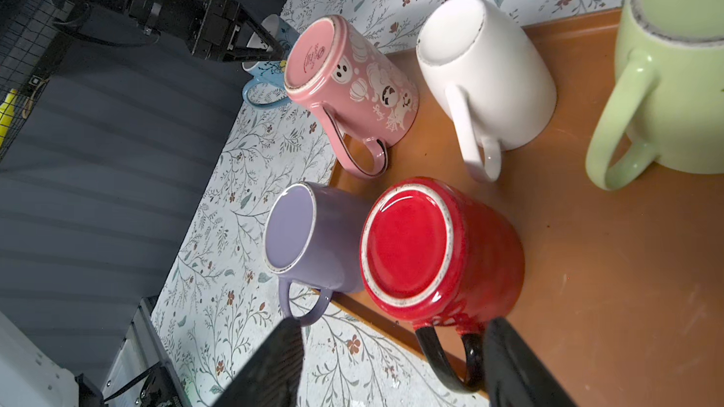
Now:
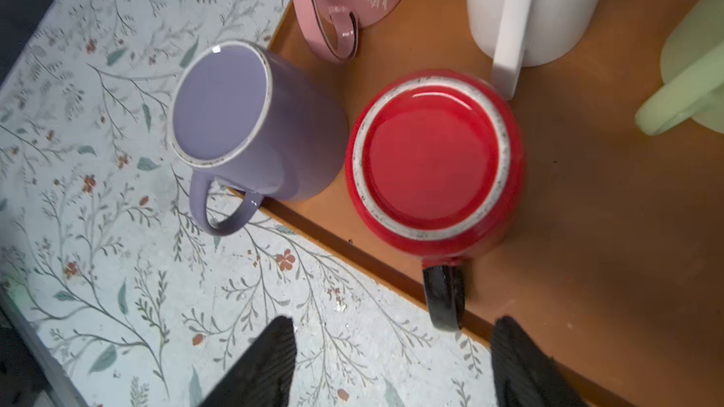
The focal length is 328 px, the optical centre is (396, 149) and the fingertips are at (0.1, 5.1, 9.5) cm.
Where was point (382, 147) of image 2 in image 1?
[378, 241]
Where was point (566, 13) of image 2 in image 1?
[510, 111]
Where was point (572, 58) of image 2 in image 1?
[546, 133]
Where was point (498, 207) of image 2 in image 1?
[449, 274]
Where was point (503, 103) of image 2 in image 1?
[459, 191]
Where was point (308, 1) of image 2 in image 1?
[339, 144]
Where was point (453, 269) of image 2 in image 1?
[468, 336]
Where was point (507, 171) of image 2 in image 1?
[452, 245]
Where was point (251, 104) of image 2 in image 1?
[305, 224]
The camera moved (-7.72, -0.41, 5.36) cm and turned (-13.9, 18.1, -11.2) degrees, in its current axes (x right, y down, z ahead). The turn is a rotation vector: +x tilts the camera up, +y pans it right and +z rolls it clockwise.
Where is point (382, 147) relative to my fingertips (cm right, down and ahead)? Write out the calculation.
In image 1: (378, 241)
Lens distortion: small
Without the rotation = (378, 241) rotated by (13.9, -18.1, 11.2) degrees = (261, 147)
Disparity in x = 261 - 382 = -121 px
Pixels from centre = 261 - 396 = -135 px
Depth = (focal length * move right - pixels from centre * move ahead) / disparity = (328 * (-7.72) - (-135) * 5.36) / (-121) = (-2532.16 - (-723.6)) / (-121) = -1808.56 / (-121) = 14.9 cm
Right of the camera = (x - centre x) * depth / focal length = (382 - 396) * 14.9 / 328 = -0.6 cm
Down from the camera = (y - centre y) * depth / focal length = (147 - 149) * 14.9 / 328 = -0.1 cm
Offset = (right, down, depth) - fingertips = (-0.6, -0.1, 14.9) - (0.1, 5.1, 9.5) = (-0.7, -5.2, 5.4) cm
Between the fingers? no
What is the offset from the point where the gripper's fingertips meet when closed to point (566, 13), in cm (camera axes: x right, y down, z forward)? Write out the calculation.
In image 1: (510, 111)
Lens distortion: small
Without the rotation = (510, 111) rotated by (13.9, -18.1, 11.2) degrees = (418, 44)
Disparity in x = 418 - 566 = -148 px
Pixels from centre = 418 - 396 = 22 px
Depth = (focal length * move right - pixels from centre * move ahead) / disparity = (328 * (-7.72) - 22 * 5.36) / (-148) = (-2532.16 - 117.92) / (-148) = -2650.08 / (-148) = 17.9 cm
Right of the camera ≈ 9.3 cm
Down from the camera ≈ -6.9 cm
Offset = (right, down, depth) - fingertips = (9.3, -6.9, 17.9) - (0.1, 5.1, 9.5) = (9.2, -12.0, 8.4) cm
Between the fingers? no
